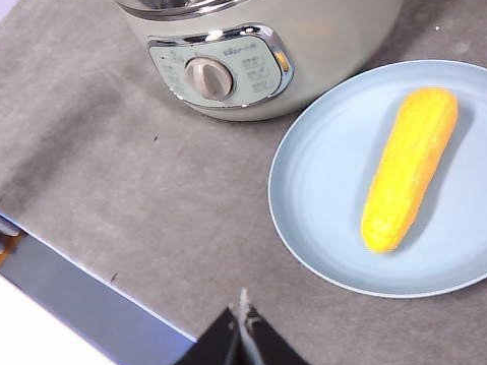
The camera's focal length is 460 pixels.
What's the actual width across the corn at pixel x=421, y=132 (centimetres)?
3.6 cm
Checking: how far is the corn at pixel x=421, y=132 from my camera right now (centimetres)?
32.0 cm
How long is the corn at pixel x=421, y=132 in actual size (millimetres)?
129 mm
